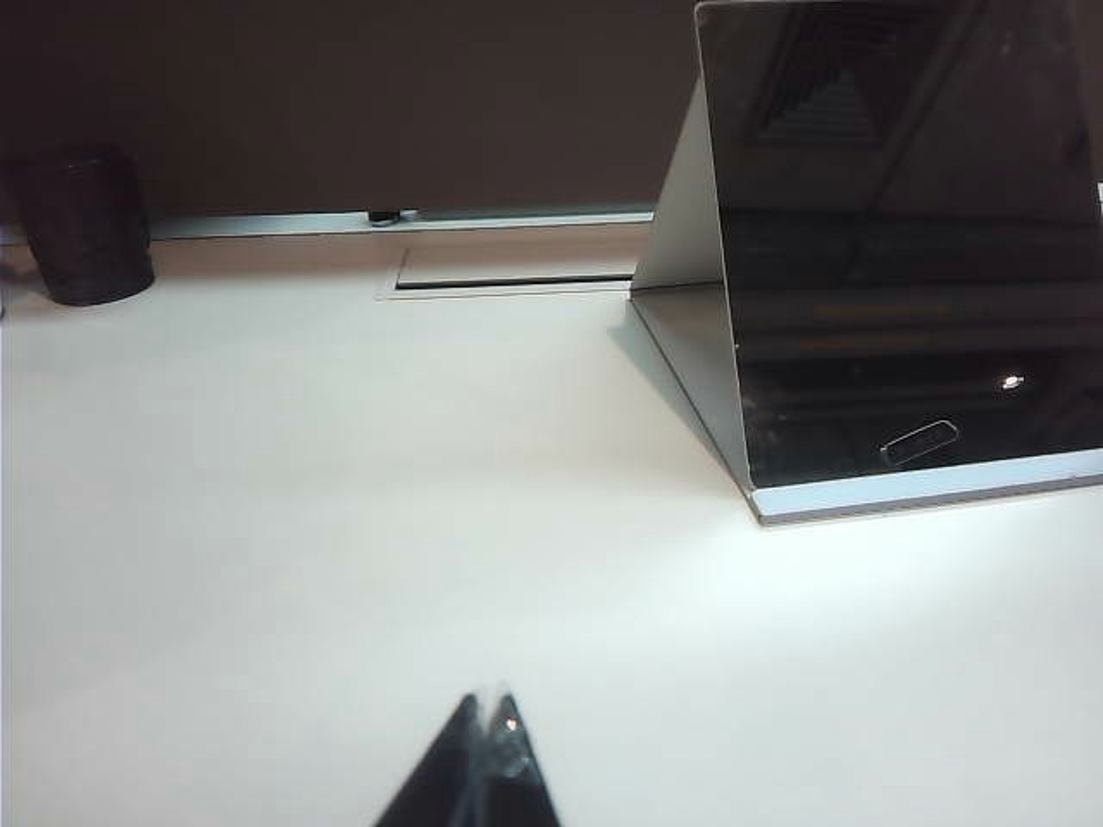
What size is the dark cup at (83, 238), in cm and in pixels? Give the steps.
Physical size ≈ 10.5 cm
Endpoints: (63, 147), (98, 302)
Size in pixels = √((98 − 63)² + (302 − 147)²) = 159 px
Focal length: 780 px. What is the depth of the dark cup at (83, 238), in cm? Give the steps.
Depth = focal length × physical size ÷ size in pixels = 780 × 10.5 ÷ 159 = 51.5 cm
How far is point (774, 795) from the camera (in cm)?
23.2
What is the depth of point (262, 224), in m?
0.68
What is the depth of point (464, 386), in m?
0.45
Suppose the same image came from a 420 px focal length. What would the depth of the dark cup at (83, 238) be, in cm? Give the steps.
Depth = focal length × physical size ÷ size in pixels = 420 × 10.5 ÷ 159 = 27.7 cm
